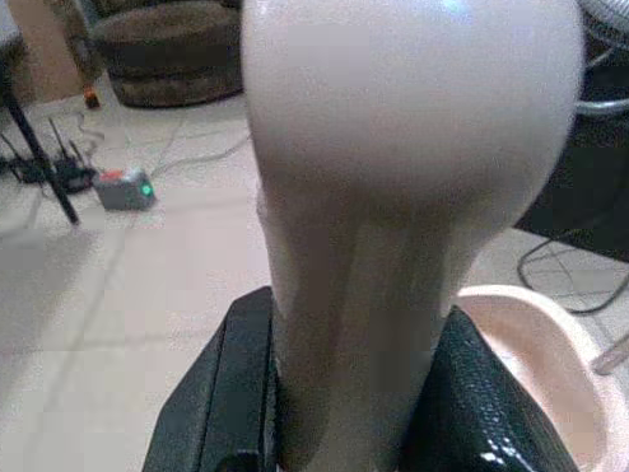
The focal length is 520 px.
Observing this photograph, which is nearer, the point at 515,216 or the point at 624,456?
the point at 515,216

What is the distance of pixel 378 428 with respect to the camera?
67mm

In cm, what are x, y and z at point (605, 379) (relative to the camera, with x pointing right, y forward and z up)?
(28.7, 51.5, -14.3)

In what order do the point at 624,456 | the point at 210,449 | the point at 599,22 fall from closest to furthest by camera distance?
the point at 210,449
the point at 624,456
the point at 599,22

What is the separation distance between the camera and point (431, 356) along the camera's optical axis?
0.208 ft

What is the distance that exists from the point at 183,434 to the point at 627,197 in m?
1.086

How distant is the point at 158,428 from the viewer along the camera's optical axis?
6.2cm

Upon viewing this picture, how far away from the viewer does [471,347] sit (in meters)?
0.070

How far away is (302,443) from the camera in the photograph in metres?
0.071

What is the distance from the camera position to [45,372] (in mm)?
988

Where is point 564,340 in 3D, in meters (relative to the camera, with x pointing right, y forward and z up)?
(0.262, 0.547, -0.110)

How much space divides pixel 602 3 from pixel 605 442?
749mm

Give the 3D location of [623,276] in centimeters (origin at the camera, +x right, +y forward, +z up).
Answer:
(59.1, 100.6, -7.9)

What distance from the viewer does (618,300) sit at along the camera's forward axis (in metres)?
0.961

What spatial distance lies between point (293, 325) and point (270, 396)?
0.011m

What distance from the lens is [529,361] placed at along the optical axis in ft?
1.965

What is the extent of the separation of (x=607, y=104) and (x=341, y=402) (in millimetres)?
1031

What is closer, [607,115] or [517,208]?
[517,208]

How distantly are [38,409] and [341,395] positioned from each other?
1046mm

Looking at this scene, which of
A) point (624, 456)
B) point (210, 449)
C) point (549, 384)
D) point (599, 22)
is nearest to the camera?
point (210, 449)

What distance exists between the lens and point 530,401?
0.211 feet
